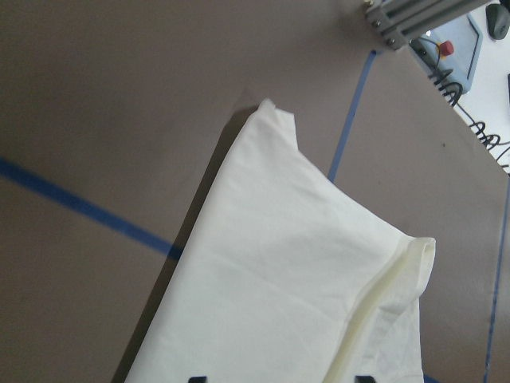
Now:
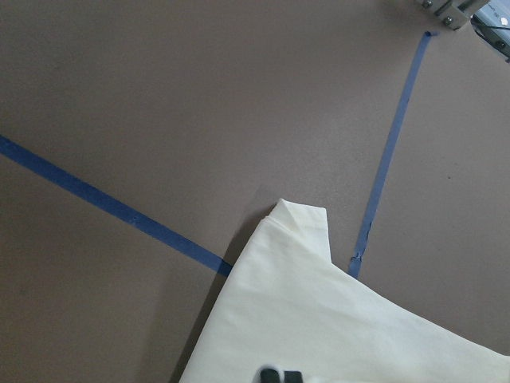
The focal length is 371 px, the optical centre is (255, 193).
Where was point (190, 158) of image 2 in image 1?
out of view
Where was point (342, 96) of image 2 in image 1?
out of view
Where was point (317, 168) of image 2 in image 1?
out of view
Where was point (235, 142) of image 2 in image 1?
out of view
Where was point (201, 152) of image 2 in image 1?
out of view
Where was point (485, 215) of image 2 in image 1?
out of view
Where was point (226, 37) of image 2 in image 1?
out of view
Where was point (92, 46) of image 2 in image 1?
out of view
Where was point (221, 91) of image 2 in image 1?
out of view
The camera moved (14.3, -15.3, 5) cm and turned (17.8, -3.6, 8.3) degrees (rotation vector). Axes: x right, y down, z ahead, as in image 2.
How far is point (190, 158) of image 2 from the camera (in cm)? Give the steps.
Match in image 1: out of view, so can't triangulate
Depth ≈ 26.5 cm
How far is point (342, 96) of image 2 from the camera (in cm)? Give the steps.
Match in image 1: out of view, so can't triangulate
Depth ≈ 33.9 cm
